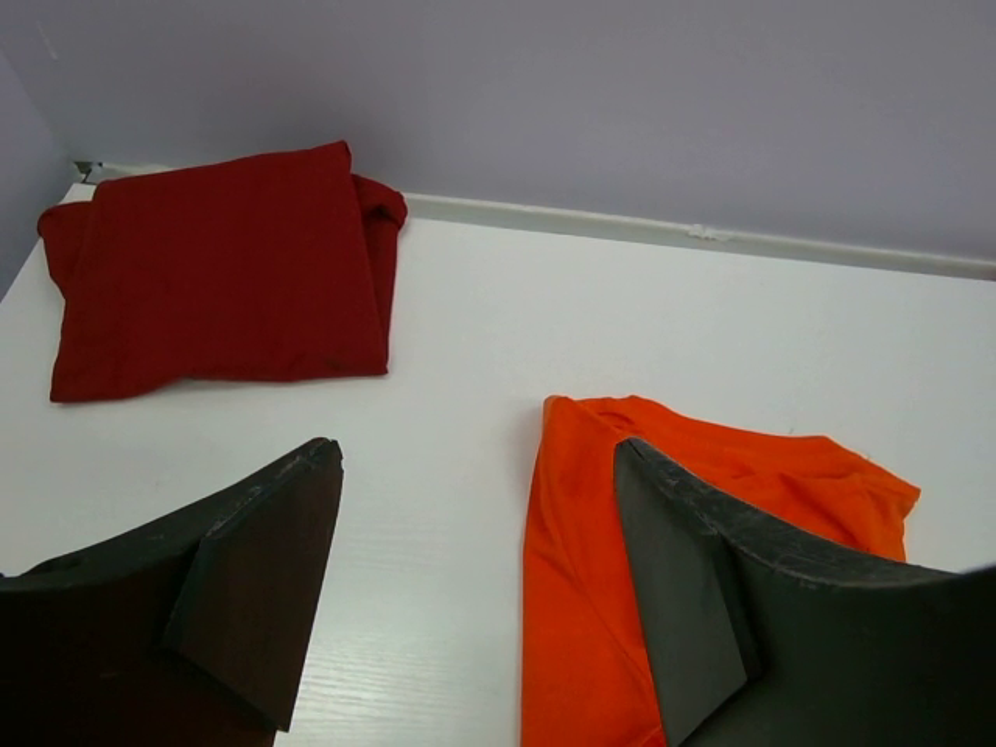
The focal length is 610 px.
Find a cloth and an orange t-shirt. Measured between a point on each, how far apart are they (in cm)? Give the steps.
Cloth: pixel (246, 268), depth ~ 48.0 cm
Orange t-shirt: pixel (585, 669), depth ~ 37.8 cm
Offset in the image plane ~ 37.1 cm
Depth offset = 48.0 - 37.8 = 10.2 cm
Distance = sqrt(offset in the image plane**2 + depth offset**2) = sqrt(37.1**2 + 10.2**2) = 38.5 cm
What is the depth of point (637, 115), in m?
0.511
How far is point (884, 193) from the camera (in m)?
0.561
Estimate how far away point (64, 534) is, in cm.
39.3
